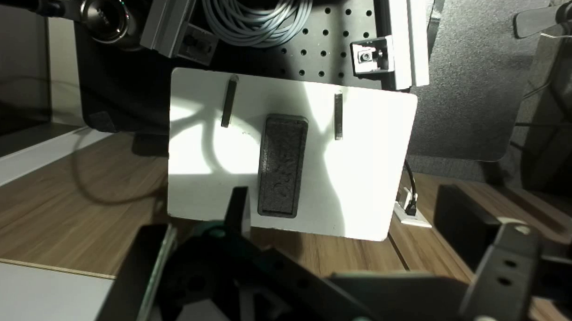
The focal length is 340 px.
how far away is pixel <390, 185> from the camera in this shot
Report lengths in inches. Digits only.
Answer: 17.4
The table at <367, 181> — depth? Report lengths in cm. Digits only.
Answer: 44.3
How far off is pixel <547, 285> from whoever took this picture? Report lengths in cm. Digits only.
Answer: 11.5
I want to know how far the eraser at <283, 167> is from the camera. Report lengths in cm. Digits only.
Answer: 43.0
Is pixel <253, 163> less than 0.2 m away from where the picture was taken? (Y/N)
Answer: N
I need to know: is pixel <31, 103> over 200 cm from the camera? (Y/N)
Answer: N
